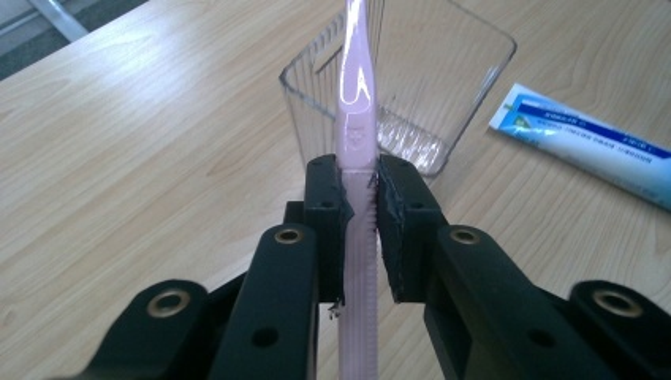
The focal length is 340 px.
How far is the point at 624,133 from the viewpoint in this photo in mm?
263

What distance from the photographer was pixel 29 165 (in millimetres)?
272

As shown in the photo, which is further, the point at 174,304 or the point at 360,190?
the point at 360,190

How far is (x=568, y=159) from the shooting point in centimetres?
27.5

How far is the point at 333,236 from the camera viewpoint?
82mm

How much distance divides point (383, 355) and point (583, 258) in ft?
0.54

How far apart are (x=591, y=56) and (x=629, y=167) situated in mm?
143

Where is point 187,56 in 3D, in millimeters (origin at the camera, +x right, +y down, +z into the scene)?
(-140, -127, 324)

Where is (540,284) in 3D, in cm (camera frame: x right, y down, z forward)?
(14.5, 6.6, 24.1)

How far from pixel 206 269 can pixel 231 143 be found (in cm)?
10.5

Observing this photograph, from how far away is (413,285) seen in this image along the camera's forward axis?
0.09m

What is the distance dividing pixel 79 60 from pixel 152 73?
7.2 centimetres

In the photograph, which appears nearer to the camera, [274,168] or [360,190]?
[360,190]

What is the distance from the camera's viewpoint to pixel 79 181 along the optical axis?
0.27 m

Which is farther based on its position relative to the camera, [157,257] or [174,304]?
[157,257]

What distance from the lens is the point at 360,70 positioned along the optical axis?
0.324ft

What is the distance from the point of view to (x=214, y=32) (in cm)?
33.8
